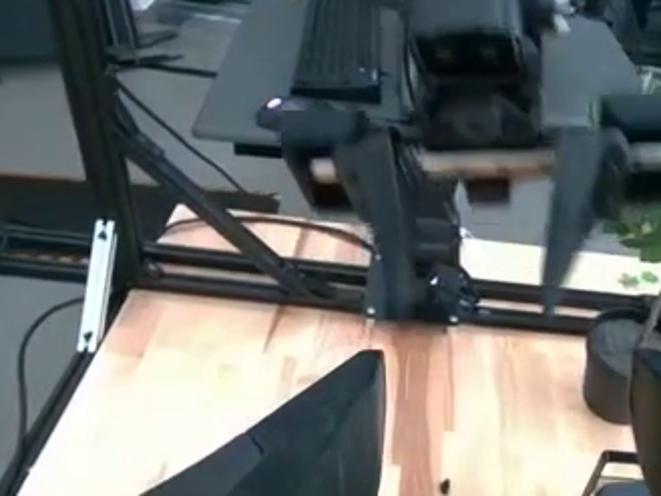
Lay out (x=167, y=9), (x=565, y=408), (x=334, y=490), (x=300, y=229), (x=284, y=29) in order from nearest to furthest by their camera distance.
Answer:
(x=334, y=490)
(x=565, y=408)
(x=300, y=229)
(x=284, y=29)
(x=167, y=9)

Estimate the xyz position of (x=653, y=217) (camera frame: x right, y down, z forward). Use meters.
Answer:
(0.267, -0.026, 0.504)

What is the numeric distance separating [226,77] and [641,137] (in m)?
1.024

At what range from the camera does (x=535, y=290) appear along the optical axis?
2.880ft

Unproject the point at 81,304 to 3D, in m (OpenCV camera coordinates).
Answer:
(-0.299, 0.070, 0.873)

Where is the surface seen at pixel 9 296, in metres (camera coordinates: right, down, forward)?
(-0.410, 0.064, 0.942)

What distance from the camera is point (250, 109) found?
1129 mm

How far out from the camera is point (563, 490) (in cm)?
65.8

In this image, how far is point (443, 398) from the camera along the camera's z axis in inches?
29.71

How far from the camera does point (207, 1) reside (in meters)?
4.000

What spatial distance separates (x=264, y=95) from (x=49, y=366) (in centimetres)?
57.9

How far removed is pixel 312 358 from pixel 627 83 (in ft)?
1.915

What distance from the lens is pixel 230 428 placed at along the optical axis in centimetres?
72.6

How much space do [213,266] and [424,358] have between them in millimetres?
309

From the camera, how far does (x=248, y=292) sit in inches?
34.33

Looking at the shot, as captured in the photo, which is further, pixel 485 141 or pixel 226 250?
pixel 226 250

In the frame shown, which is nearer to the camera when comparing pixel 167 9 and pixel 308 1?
pixel 308 1

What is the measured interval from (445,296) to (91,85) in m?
0.465

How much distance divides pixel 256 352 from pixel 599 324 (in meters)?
0.412

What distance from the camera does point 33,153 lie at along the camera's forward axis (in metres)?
2.707

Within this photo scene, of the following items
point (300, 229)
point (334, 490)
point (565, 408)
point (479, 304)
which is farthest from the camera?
point (300, 229)

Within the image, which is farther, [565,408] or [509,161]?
[565,408]

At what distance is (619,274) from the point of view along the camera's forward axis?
3.030 feet
